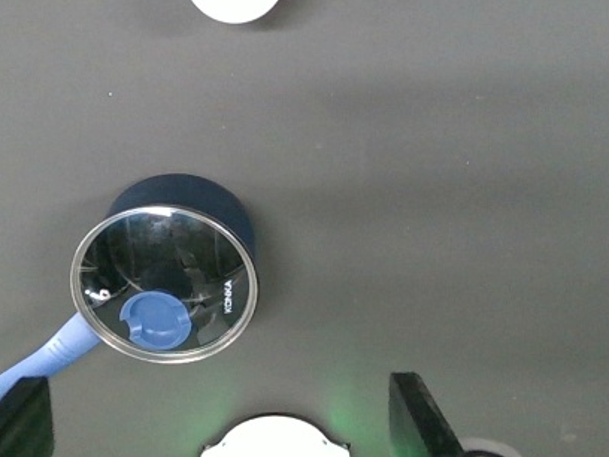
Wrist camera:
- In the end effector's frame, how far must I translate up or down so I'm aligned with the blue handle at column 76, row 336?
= 4.3 inches down
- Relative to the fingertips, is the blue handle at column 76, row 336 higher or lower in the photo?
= higher
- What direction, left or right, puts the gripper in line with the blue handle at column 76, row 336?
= left
